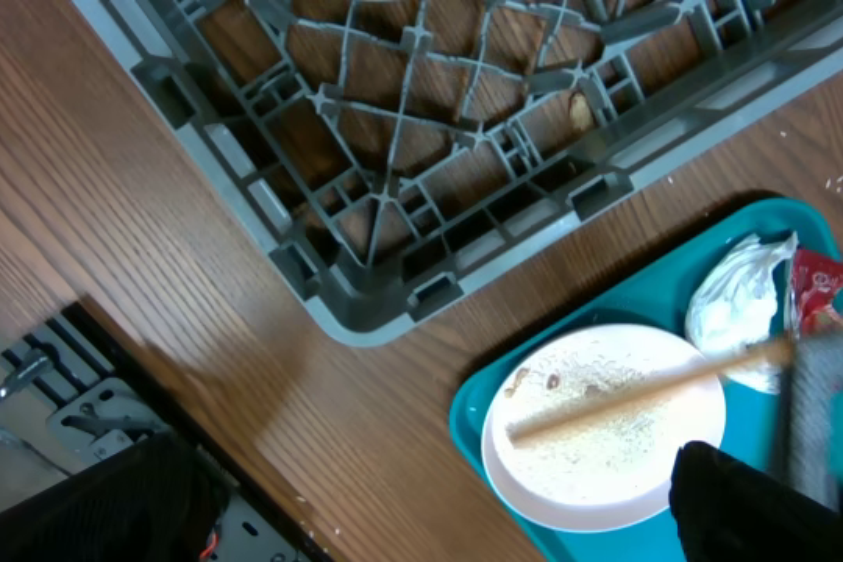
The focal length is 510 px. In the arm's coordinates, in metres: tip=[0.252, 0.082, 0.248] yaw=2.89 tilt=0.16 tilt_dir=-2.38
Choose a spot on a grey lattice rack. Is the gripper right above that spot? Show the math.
Grey lattice rack: at (370, 295)
Where the gripper would land: (399, 213)
Offset right in the picture ≈ -0.018 m
Offset up in the picture ≈ -0.039 m
Picture right, in the arm's axes = (cos(yaw), sin(yaw)) = (cos(2.89), sin(2.89)) = (-0.969, 0.249)
Picture up, in the arm's axes = (-sin(yaw), cos(yaw)) = (-0.249, -0.969)
Move = offset right × picture right + offset up × picture up = -0.018 × (-0.969, 0.249) + (-0.039) × (-0.249, -0.969) = (0.027, 0.033) m
Goal = tip + move = (0.252, 0.082) + (0.027, 0.033) = (0.279, 0.115) m
Distance to move = √(0.027² + 0.033²) = 0.043 m
Lined up (within 0.02 m)? 0.043 ≥ 0.02, so no
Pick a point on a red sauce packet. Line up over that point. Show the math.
Red sauce packet: at (817, 273)
Where the gripper would land: (399, 213)
Offset right in the picture ≈ 0.279 m
Offset up in the picture ≈ -0.036 m
Picture right, in the arm's axes = (cos(yaw), sin(yaw)) = (cos(2.89), sin(2.89)) = (-0.969, 0.249)
Picture up, in the arm's axes = (-sin(yaw), cos(yaw)) = (-0.249, -0.969)
Move = offset right × picture right + offset up × picture up = 0.279 × (-0.969, 0.249) + (-0.036) × (-0.249, -0.969) = (-0.261, 0.104) m
Goal = tip + move = (0.252, 0.082) + (-0.261, 0.104) = (-0.009, 0.186) m
Distance to move = √((-0.261)² + 0.104²) = 0.281 m
Lined up before moving (within 0.02 m)? 0.281 ≥ 0.02, so no
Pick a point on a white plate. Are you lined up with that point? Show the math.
White plate: at (643, 348)
Where the gripper would land: (399, 213)
Offset right in the picture ≈ 0.178 m
Offset up in the picture ≈ -0.100 m
Picture right, in the arm's axes = (cos(yaw), sin(yaw)) = (cos(2.89), sin(2.89)) = (-0.969, 0.249)
Picture up, in the arm's axes = (-sin(yaw), cos(yaw)) = (-0.249, -0.969)
Move = offset right × picture right + offset up × picture up = 0.178 × (-0.969, 0.249) + (-0.100) × (-0.249, -0.969) = (-0.148, 0.141) m
Goal = tip + move = (0.252, 0.082) + (-0.148, 0.141) = (0.104, 0.223) m
Distance to move = √((-0.148)² + 0.141²) = 0.204 m
Lined up (within 0.02 m)? 0.204 ≥ 0.02, so no
